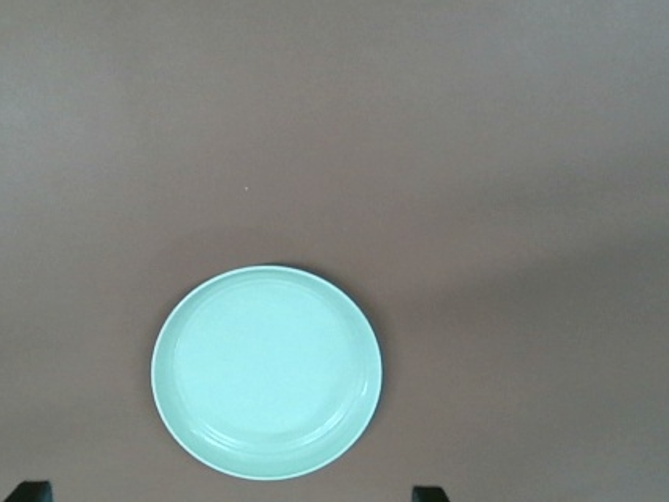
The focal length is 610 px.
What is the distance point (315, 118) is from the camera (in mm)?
499

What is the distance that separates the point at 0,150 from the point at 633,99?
0.52 meters

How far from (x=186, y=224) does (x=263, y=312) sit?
10.0 cm

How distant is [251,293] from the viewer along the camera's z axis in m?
0.52

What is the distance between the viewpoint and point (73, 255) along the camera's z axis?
503mm

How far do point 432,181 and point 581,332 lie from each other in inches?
7.67

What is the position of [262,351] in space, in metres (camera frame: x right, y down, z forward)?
(-0.064, 0.089, 0.532)

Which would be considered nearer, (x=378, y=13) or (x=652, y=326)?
(x=378, y=13)

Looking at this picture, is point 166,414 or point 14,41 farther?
point 166,414

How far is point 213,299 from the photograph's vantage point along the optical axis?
0.51 m

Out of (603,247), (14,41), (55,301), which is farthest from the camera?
(603,247)

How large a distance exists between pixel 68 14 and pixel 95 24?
0.02 m

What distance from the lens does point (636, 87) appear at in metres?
0.52

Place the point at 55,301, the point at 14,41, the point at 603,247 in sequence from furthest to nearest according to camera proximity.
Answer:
the point at 603,247
the point at 55,301
the point at 14,41

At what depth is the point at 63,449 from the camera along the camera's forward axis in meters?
0.54

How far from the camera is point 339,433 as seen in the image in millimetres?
543

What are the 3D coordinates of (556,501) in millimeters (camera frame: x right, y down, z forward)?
(213, 241, 595)

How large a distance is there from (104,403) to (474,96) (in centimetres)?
41.6

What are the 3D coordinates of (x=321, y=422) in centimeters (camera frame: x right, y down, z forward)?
(-1.2, 15.6, 54.8)

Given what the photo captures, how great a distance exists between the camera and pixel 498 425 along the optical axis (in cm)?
57.2

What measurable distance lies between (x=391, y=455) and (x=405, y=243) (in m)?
0.20

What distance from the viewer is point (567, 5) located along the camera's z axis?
0.50 metres

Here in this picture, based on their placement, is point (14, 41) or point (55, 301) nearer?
point (14, 41)
